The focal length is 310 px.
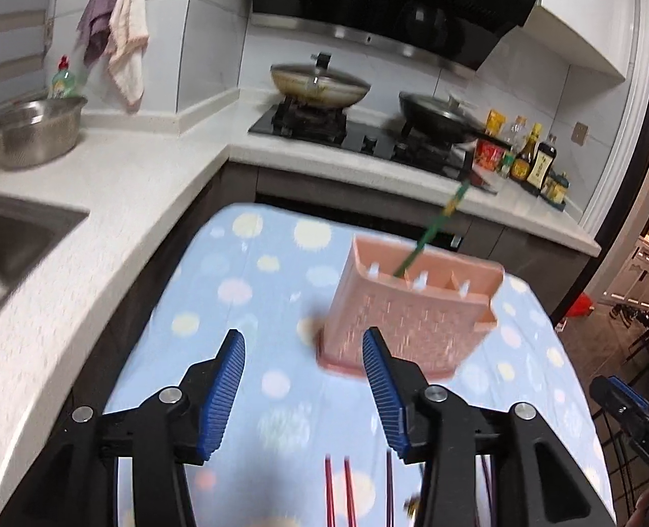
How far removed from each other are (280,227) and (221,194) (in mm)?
322

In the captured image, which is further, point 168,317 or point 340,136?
point 340,136

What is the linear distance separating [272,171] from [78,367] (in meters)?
0.609

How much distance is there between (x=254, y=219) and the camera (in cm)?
52.0

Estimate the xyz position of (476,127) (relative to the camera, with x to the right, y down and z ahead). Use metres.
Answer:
(0.471, -0.409, 0.809)

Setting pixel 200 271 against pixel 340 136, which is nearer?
pixel 200 271

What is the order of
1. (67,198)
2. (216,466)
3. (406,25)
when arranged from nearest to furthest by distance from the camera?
(216,466)
(67,198)
(406,25)

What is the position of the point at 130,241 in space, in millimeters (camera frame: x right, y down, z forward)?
(-242, -27, 336)

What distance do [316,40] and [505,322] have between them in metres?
1.138

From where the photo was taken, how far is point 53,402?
0.579ft

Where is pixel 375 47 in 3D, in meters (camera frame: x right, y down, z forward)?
(0.216, -0.836, 0.998)

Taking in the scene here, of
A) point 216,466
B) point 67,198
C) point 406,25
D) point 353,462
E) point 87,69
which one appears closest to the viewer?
point 216,466

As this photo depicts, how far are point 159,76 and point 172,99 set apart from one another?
0.230ft

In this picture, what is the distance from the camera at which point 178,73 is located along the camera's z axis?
1.852 feet

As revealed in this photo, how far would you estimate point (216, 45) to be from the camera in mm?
726

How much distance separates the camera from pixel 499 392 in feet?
1.180

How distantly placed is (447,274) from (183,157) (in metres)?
0.529

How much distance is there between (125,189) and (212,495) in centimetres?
45.6

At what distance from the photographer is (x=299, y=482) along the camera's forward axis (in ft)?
0.762

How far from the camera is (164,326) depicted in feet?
1.056

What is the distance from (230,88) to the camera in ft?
3.312

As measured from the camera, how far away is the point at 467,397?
34.7 centimetres

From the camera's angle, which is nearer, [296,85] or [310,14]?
[296,85]
